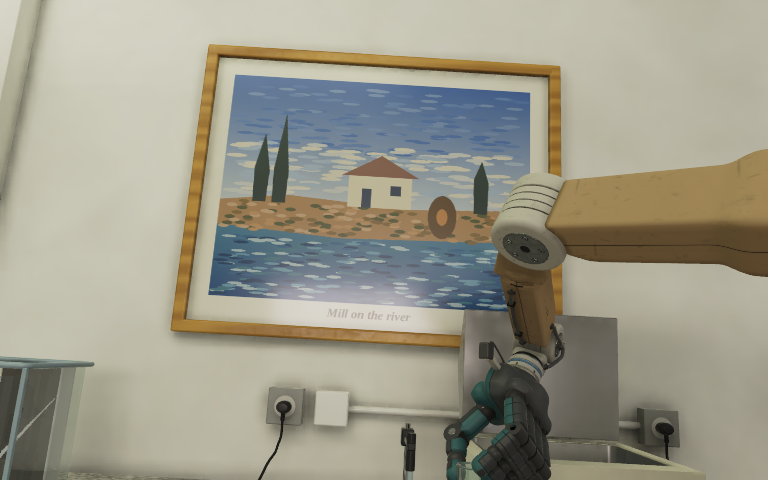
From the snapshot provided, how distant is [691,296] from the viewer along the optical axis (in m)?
1.44

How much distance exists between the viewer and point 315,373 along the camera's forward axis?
138.0cm

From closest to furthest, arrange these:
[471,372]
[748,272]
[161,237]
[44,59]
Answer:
[748,272] < [471,372] < [161,237] < [44,59]

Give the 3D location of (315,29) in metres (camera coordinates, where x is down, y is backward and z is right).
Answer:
(-0.593, -1.572, -0.193)

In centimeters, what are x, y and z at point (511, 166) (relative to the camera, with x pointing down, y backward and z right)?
(-19.6, -148.7, 34.0)

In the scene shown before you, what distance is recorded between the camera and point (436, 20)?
1.58 m

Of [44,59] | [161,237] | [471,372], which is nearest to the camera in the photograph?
[471,372]

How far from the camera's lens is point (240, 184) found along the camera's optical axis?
1.46 meters

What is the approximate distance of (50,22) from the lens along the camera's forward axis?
1.56m

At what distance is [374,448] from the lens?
1346 millimetres

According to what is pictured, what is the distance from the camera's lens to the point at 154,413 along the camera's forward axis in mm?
1353

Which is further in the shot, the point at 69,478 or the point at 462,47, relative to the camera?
the point at 462,47

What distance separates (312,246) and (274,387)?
35.9 centimetres

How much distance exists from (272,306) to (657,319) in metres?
0.98

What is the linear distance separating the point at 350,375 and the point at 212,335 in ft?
1.18

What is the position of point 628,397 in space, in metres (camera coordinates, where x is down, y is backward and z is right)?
(0.390, -1.382, 0.606)

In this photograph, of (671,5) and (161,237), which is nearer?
(161,237)

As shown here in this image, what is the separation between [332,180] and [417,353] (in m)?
0.50

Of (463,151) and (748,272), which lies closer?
(748,272)

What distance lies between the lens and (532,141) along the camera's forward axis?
4.929 ft

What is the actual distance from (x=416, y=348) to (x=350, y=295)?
21.2 cm

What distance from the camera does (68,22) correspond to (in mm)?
1562

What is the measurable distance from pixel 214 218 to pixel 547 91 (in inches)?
37.76
